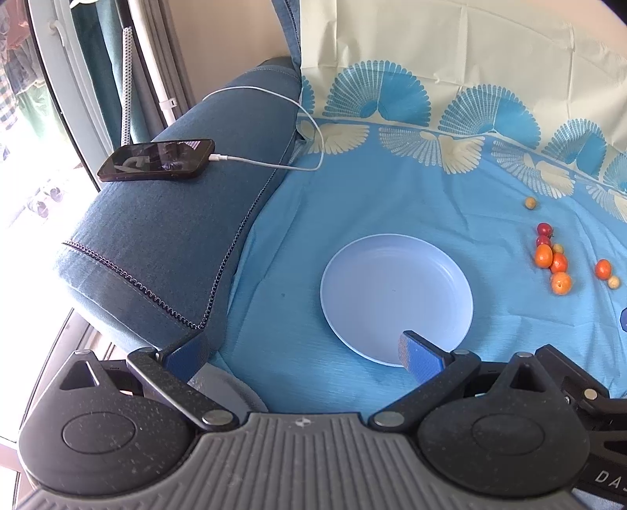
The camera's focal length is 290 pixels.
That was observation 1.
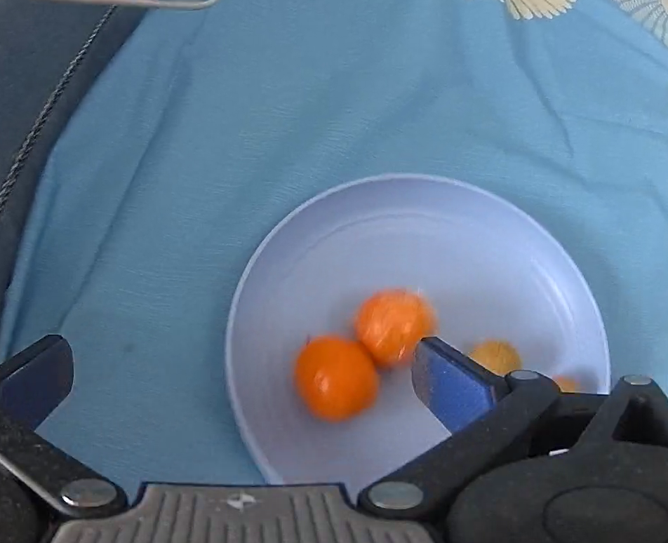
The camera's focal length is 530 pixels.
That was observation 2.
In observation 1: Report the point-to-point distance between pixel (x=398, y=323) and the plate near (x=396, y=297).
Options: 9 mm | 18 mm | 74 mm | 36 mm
36 mm
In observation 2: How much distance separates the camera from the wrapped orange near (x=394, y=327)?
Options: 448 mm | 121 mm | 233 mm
233 mm
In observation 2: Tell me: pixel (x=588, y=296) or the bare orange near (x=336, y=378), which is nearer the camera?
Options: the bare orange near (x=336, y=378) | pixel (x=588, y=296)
the bare orange near (x=336, y=378)
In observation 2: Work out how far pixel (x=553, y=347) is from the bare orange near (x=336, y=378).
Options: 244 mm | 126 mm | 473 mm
126 mm
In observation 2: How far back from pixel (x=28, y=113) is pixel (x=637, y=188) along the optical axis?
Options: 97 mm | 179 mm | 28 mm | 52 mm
97 mm
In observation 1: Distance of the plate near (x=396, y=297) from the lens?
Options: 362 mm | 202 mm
362 mm
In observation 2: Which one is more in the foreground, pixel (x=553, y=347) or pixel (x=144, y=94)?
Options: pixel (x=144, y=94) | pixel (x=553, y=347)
pixel (x=553, y=347)
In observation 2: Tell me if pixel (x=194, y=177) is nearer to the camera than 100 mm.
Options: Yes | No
No
